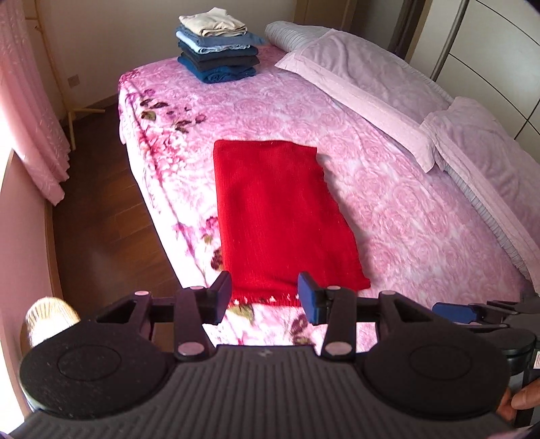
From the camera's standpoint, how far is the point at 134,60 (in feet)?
4.78

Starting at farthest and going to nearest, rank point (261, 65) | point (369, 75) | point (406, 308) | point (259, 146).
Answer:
point (261, 65), point (369, 75), point (259, 146), point (406, 308)

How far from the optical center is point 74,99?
54.82 inches

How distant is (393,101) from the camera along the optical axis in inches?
29.50

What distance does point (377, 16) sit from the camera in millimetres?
2377

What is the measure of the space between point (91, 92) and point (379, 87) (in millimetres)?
1947

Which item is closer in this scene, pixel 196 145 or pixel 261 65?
pixel 196 145

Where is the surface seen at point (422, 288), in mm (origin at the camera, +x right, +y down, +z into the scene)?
(375, 170, 506)

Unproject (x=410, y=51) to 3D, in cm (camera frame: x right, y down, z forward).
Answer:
(128.1, -146.4, 161.4)

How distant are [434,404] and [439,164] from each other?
921mm

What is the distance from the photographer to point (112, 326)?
0.207ft

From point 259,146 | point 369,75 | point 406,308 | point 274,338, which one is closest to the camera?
point 406,308

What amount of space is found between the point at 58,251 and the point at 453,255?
63.52 inches

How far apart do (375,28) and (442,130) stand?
10.227 ft

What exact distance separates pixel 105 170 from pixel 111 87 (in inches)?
33.00

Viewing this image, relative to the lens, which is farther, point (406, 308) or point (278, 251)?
point (278, 251)

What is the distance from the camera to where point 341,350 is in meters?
0.06

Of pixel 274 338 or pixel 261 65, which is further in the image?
pixel 261 65

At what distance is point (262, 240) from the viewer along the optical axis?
1.559ft

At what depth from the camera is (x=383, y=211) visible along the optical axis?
632 millimetres

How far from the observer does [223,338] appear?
1.341ft

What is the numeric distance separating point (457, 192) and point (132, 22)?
211.3 centimetres

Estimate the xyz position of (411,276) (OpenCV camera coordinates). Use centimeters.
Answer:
(34.9, 13.9, 52.3)
